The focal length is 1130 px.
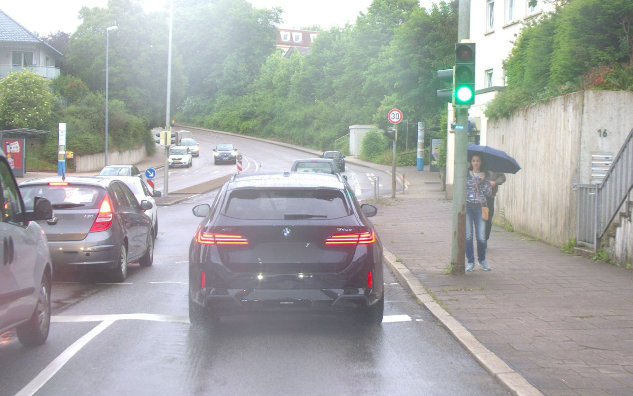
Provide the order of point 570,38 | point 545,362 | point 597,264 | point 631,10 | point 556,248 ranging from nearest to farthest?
1. point 545,362
2. point 597,264
3. point 631,10
4. point 556,248
5. point 570,38

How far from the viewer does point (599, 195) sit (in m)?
18.2

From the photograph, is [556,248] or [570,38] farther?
[570,38]

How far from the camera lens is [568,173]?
20.3 metres

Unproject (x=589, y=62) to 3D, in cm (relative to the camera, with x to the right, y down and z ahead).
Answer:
(482, -229, 1980)

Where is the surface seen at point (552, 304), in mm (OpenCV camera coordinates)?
(2637, 1216, 12534)

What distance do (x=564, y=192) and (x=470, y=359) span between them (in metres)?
12.0

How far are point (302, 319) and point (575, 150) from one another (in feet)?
37.2

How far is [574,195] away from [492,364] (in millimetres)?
11428

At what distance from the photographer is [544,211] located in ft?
73.8

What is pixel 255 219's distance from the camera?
9.81 meters

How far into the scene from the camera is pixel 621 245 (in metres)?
16.9

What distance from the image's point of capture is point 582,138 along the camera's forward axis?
19.5 m

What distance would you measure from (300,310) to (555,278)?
21.3 ft

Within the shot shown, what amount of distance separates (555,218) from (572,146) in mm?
1915

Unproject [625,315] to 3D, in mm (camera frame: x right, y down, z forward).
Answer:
(3178, 1234, 11522)

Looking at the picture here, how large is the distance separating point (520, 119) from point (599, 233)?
8.32 m

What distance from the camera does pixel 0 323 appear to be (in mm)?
7972

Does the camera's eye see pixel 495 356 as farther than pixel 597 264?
No

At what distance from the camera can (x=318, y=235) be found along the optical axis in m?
9.73

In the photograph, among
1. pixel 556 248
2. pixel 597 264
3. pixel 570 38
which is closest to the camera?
pixel 597 264

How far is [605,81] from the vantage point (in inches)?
768

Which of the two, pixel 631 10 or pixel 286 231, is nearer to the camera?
pixel 286 231
